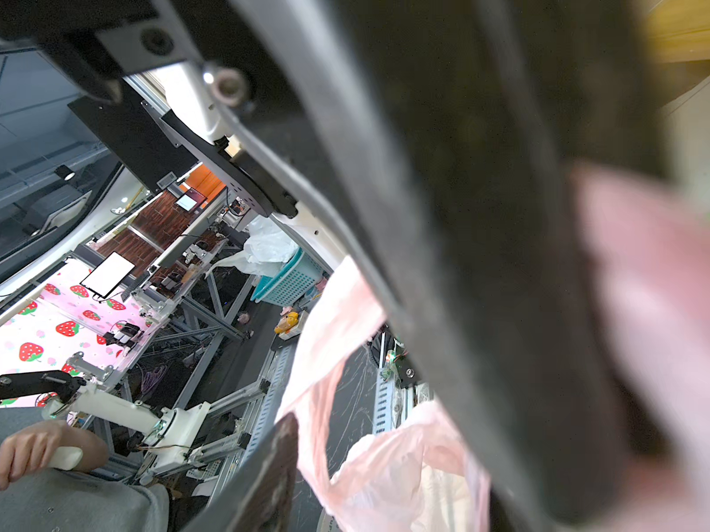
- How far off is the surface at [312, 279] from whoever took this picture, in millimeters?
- Approx. 1004 millimetres
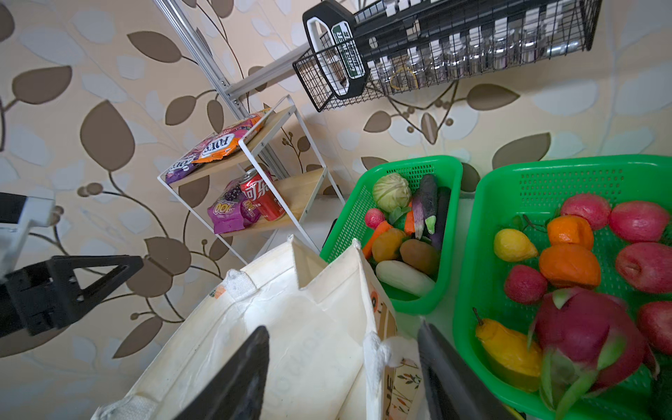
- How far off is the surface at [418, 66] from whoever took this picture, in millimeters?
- Approx. 314 millimetres
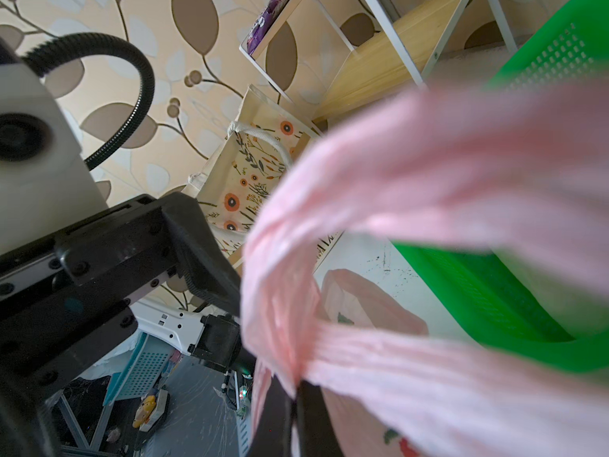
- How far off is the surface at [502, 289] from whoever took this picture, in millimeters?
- Approx. 306 millimetres
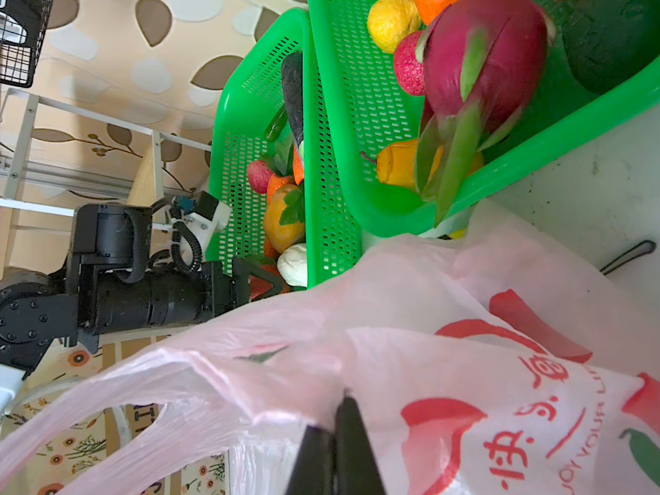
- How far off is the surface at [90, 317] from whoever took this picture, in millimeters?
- Approx. 368 millimetres
